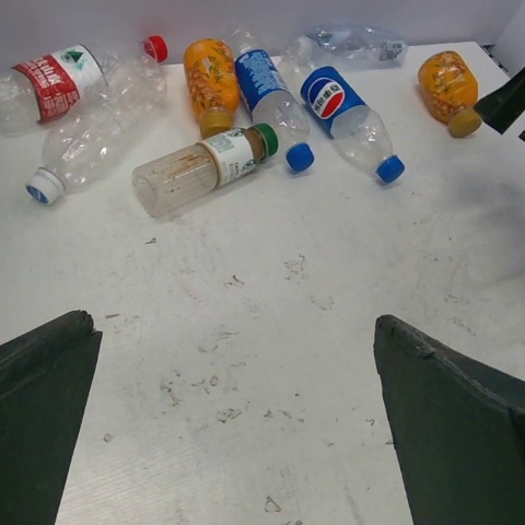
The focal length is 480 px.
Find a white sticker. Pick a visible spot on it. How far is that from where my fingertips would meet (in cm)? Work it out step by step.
Where the fingertips would meet: at (232, 322), depth ≈ 14.9 cm
White sticker: at (226, 144), depth ≈ 50.8 cm
Ahead = object depth - fingertip depth = 50.8 - 14.9 = 35.9 cm
Right of the fingertips ≈ -1.8 cm
Down from the fingertips ≈ -14.9 cm
Total distance = sqrt(ahead^2 + right^2 + down^2) = sqrt(35.9^2 + (-1.8)^2 + (-14.9)^2) = 38.9 cm
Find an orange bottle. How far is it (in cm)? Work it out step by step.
Position in the image: (446, 77)
Edges: (428, 58), (476, 129)
Size in the image = sqrt((476 - 428)^2 + (129 - 58)^2) = 86 px
Real size ≈ 12.3 cm
Depth = focal length * real size / size in the image = 480 * 12.3 / 86 = 68.7 cm
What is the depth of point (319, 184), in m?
0.57
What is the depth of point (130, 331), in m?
0.43
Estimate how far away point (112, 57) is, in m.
0.58
